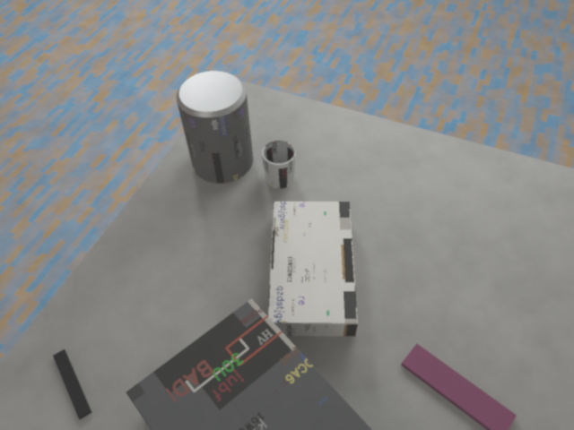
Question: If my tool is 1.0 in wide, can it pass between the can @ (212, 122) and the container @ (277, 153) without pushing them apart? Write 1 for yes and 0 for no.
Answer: 0

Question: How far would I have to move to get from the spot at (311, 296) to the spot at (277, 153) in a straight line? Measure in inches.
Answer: Approximately 7.6 in

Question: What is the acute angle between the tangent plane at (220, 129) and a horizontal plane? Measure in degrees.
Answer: Approximately 90 degrees

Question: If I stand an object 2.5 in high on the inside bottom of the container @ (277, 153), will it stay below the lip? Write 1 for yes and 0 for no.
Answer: 0

